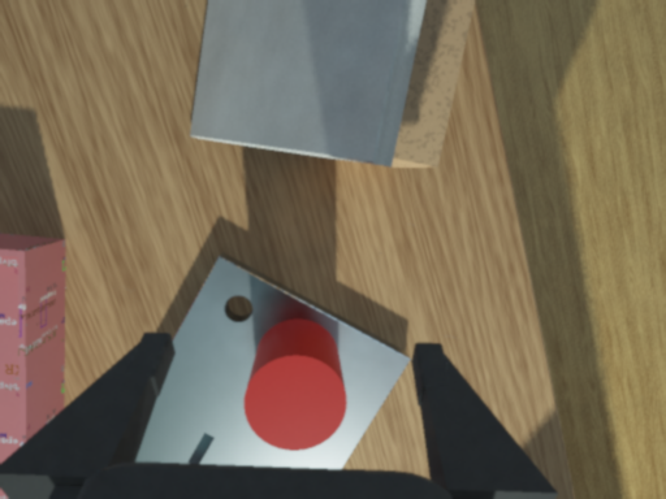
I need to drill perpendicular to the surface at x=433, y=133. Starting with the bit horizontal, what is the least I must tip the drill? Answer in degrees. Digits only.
90
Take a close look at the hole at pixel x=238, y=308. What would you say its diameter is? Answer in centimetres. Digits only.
1.6
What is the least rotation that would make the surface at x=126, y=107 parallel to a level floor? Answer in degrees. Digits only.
0
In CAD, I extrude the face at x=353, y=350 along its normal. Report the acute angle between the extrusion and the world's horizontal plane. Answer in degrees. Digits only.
90
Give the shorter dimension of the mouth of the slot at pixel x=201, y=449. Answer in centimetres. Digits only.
0.7
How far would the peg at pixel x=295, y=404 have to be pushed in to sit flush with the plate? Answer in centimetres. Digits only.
5.3
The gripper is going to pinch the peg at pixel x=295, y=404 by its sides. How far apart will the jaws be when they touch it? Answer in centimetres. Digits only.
4.9
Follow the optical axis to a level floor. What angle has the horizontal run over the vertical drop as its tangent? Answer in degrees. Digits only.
11
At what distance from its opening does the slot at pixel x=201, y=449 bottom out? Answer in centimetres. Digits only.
0.7
